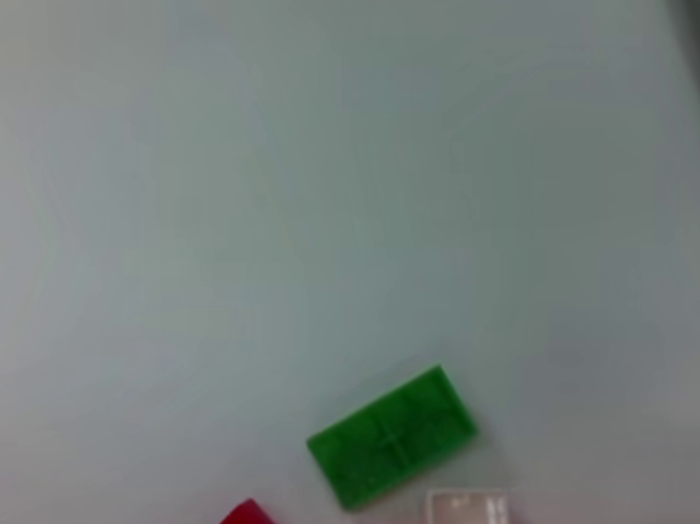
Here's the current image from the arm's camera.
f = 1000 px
How wide is the green block near <413, 425> where the fingers would close on it? Somewhere near 1.7 cm.
Length of the green block near <413, 425>? About 3.2 cm, I think.
Find the distance between the green block near <413, 425> and the camera. Somewhere near 20.8 cm.
